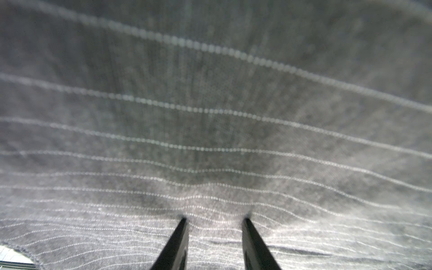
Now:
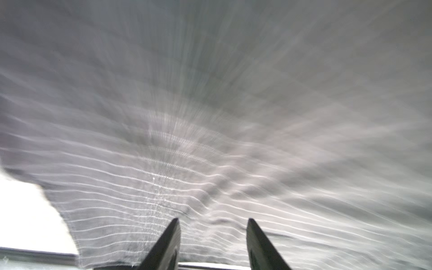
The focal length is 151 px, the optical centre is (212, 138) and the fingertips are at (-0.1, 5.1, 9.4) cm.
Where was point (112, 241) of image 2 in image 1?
[98, 267]
